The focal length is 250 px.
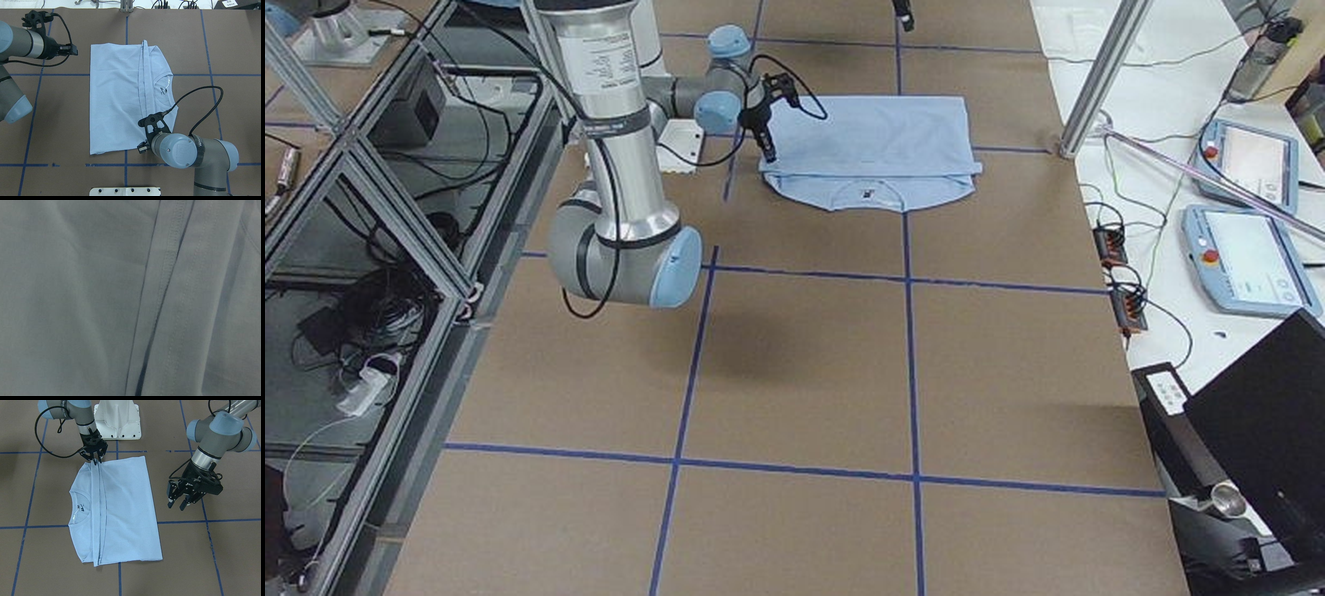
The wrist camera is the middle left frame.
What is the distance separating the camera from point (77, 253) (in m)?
0.196

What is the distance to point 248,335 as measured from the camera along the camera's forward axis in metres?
0.188

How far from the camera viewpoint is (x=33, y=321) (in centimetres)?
18.5

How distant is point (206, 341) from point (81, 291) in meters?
0.097

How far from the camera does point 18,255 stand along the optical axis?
0.194 m

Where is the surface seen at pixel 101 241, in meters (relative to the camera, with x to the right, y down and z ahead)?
(-0.023, -0.045, 0.198)

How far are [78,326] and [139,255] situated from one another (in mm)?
72

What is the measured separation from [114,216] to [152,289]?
0.225 ft

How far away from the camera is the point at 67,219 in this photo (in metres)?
0.201

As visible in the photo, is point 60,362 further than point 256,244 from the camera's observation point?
No

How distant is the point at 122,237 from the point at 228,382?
133 millimetres

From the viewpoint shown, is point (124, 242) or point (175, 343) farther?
point (124, 242)

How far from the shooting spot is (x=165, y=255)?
19.5cm

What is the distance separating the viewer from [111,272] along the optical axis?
0.193 m

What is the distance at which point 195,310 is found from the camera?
0.601 feet

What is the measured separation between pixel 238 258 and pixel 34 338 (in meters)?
0.167

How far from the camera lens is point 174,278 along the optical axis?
0.625 ft

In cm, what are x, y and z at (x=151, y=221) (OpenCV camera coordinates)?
(1.7, -6.2, 20.3)

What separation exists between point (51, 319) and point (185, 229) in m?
0.126

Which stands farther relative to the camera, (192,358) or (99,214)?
(99,214)

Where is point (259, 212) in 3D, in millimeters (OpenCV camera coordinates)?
(105, -70, 207)
